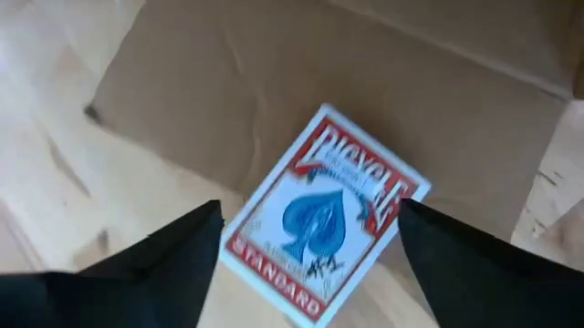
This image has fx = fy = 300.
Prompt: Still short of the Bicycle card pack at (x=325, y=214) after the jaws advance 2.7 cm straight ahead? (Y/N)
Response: Y

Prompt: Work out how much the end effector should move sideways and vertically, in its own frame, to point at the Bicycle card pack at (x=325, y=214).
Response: 0.6 cm to the right, 2.2 cm down

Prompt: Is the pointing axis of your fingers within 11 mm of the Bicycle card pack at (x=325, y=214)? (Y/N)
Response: N

